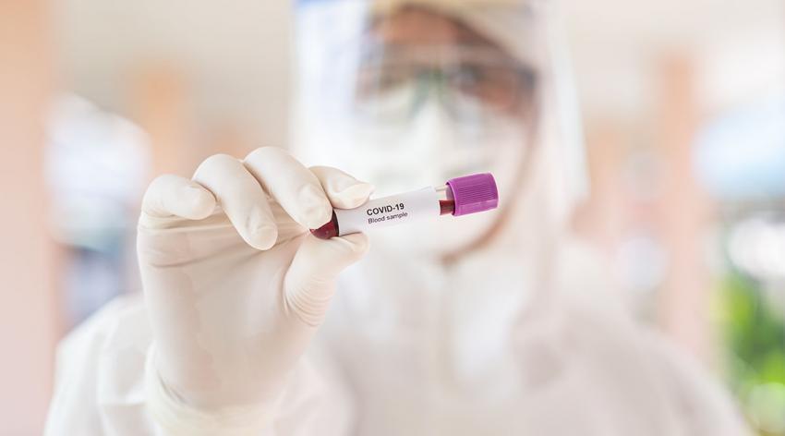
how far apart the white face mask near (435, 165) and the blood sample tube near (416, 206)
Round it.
23 centimetres

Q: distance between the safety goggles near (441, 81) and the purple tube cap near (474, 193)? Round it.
24 centimetres

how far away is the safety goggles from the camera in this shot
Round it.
70 centimetres

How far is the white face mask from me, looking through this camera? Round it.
69 centimetres

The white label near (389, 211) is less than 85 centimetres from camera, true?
Yes

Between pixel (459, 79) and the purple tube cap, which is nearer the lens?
The purple tube cap

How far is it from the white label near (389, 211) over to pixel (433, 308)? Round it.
25 centimetres

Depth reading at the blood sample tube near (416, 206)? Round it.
47 centimetres

